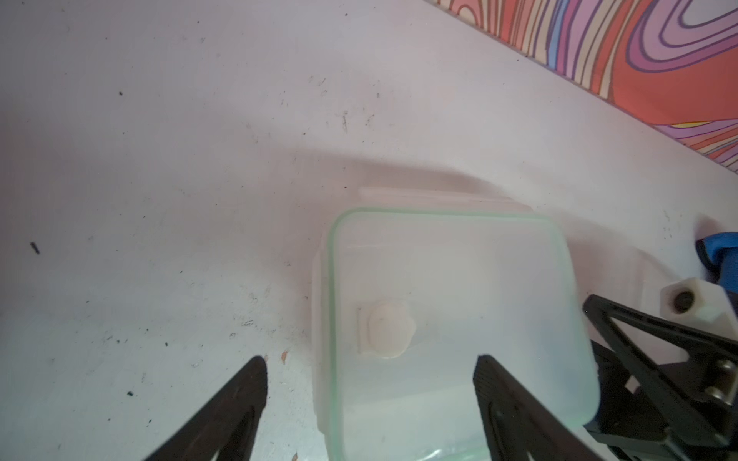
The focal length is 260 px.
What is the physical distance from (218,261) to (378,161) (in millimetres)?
158

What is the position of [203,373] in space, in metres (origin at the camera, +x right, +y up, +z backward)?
(-0.111, -0.091, -0.171)

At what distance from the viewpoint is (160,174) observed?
0.626ft

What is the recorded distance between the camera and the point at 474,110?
12.30 inches

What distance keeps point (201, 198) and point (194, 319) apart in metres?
0.082

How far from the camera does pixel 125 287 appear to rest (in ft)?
0.554

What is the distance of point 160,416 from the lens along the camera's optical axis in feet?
0.523

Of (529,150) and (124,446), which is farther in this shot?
(529,150)

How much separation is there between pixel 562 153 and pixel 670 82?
0.854 feet

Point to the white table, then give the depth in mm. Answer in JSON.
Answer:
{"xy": [159, 199], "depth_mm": 187}

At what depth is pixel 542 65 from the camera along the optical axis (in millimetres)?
418

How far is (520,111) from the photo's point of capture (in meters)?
0.339

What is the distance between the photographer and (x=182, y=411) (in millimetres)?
163

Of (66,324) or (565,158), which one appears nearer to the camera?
(66,324)

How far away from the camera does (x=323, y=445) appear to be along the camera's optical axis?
183mm

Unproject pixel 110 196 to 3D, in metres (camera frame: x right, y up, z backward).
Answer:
(-0.180, 0.020, -0.178)

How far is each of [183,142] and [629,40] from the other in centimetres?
57.6

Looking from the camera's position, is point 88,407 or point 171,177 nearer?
point 88,407
